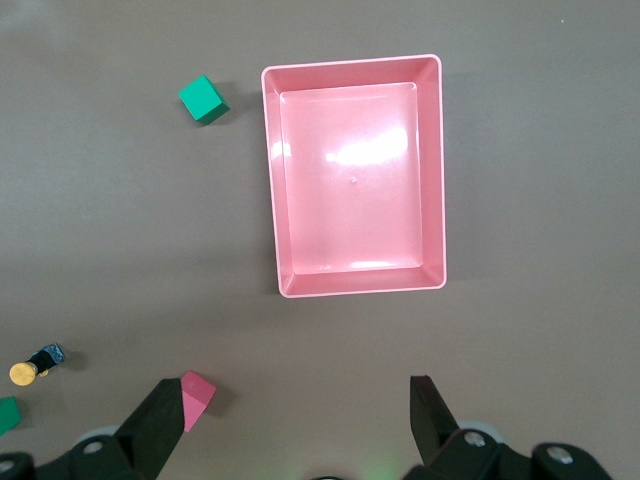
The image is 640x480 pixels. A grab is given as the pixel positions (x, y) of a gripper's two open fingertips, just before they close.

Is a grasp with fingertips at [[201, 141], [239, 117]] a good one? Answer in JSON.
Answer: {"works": false, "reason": "misses"}

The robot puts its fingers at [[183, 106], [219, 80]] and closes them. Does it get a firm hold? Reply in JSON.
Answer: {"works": true}

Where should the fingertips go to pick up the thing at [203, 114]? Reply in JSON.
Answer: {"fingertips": [[188, 114], [226, 89]]}

